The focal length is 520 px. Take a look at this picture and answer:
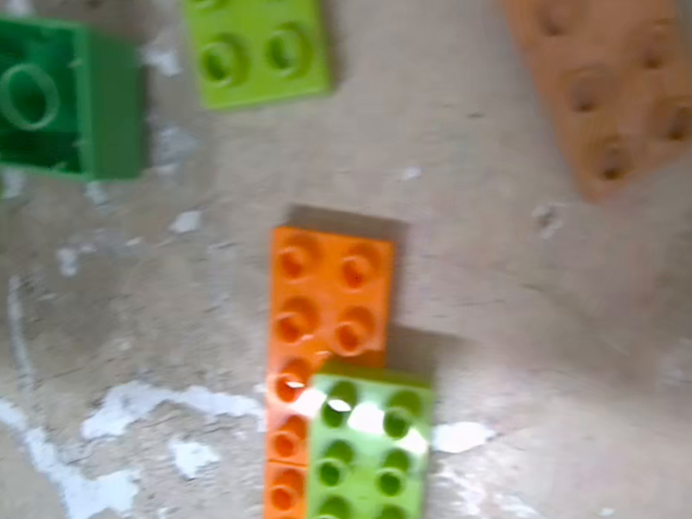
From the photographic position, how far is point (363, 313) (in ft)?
0.464

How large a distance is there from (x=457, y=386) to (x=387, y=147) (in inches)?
2.56

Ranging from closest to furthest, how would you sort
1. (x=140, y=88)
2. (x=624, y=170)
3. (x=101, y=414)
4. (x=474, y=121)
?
(x=624, y=170) < (x=474, y=121) < (x=140, y=88) < (x=101, y=414)

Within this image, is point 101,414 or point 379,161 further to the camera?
point 101,414

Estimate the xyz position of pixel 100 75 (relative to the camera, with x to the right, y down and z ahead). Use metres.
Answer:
(-0.054, -0.038, 0.142)

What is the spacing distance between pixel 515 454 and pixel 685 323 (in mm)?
59

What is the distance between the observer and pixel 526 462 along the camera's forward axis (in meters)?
0.144

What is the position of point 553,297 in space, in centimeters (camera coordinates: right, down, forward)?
(5.7, 0.9, 13.6)

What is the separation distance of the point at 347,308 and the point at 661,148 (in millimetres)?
86

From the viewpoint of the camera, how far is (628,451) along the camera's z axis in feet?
0.444

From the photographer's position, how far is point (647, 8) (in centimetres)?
10.7

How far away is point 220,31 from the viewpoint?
142 mm

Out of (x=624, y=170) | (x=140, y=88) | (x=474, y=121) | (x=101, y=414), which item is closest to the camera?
(x=624, y=170)

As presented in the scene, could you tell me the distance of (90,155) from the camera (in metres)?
0.141

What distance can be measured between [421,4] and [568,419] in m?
0.110

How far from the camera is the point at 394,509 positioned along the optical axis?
137 mm

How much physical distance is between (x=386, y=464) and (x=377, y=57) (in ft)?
0.319

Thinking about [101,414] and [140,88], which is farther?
[101,414]

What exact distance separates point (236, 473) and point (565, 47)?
5.77 inches

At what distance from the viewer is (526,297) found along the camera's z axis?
138 mm

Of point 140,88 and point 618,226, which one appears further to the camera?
point 140,88

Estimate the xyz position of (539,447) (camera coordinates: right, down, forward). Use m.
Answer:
(0.057, 0.052, 0.143)

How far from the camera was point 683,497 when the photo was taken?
132 mm
